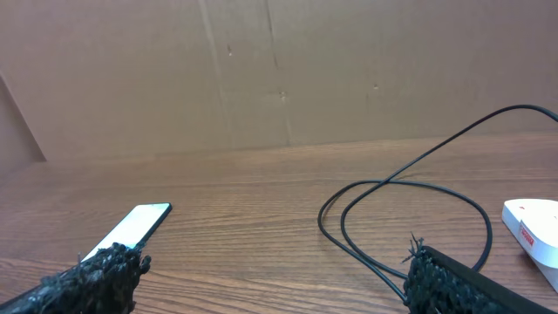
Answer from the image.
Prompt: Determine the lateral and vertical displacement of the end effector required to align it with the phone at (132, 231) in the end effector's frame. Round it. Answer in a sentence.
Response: To line the gripper up with the phone at (132, 231) in its own frame, it should move 9 inches left and 9 inches down.

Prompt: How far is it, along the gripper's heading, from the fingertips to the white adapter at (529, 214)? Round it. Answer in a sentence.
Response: Depth-wise, along the approach, the white adapter at (529, 214) lies in front of the fingers by 7 inches.

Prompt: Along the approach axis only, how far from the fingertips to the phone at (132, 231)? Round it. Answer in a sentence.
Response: In the pointing direction, the distance still to close between the jaws and the phone at (132, 231) is 11 inches.

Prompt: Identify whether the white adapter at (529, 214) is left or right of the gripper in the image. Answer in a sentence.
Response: From the hand's current position, the white adapter at (529, 214) is to the right.

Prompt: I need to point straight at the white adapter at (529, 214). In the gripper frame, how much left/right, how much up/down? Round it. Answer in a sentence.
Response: The sideways and vertical offset from the gripper's axis to the white adapter at (529, 214) is 10 inches right and 4 inches down.

